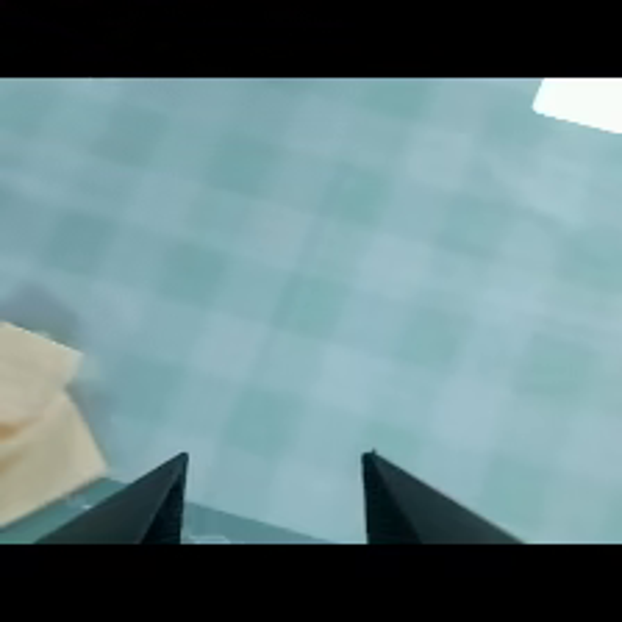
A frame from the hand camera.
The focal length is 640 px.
Looking through the camera, the spot at pixel <487, 267> is about 15.8 inches away.
The spot at pixel <190, 503> has a depth from the camera of 15.5 inches.
Between the spot at pixel <195, 109> and the spot at pixel <556, 312>, the distance is 10.6 inches.
The z-distance from the camera to the spot at pixel <95, 481> is 15.7 inches.
